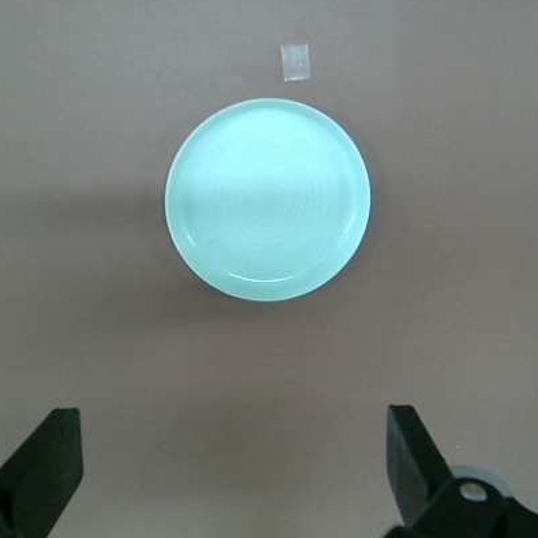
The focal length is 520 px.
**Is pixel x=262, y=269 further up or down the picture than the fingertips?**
up

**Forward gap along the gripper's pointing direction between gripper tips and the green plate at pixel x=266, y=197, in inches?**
12.8 inches

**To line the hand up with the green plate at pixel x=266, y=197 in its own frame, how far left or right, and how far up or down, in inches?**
0.4 inches to the right and 2.2 inches up

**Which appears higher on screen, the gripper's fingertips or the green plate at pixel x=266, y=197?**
the green plate at pixel x=266, y=197

